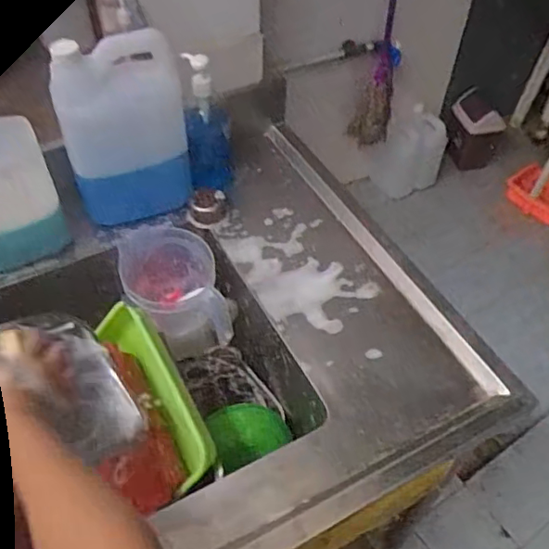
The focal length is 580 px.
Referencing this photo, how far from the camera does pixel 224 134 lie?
107.6 cm

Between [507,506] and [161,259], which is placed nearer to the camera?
[161,259]

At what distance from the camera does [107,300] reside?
42.37 inches

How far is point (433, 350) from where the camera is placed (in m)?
0.882

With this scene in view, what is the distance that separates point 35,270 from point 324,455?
574 millimetres

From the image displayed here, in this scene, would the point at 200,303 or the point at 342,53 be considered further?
the point at 342,53

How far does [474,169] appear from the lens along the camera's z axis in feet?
8.185

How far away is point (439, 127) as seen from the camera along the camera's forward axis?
92.55 inches

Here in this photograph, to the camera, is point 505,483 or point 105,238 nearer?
point 105,238

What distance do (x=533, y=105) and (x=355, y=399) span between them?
2010mm

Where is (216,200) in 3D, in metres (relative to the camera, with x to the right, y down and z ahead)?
(-0.103, -0.130, 1.018)

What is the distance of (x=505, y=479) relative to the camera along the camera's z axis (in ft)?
5.314

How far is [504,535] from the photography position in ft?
4.979

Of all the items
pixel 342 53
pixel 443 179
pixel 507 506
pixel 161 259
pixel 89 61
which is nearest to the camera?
pixel 89 61

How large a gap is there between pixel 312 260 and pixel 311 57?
1.124m

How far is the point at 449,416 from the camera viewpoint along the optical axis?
0.810 m

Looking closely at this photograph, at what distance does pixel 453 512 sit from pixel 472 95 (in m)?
1.686

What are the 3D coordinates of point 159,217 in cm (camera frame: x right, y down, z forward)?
(-20.8, -10.4, 104.5)

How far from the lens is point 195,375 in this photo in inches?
40.91

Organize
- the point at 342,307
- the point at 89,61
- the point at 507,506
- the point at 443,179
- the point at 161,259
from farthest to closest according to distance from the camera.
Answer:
the point at 443,179 > the point at 507,506 > the point at 161,259 > the point at 342,307 > the point at 89,61

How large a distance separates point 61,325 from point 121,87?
34.7 cm

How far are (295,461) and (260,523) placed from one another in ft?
0.291

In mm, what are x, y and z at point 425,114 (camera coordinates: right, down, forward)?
(613, -651, 2341)
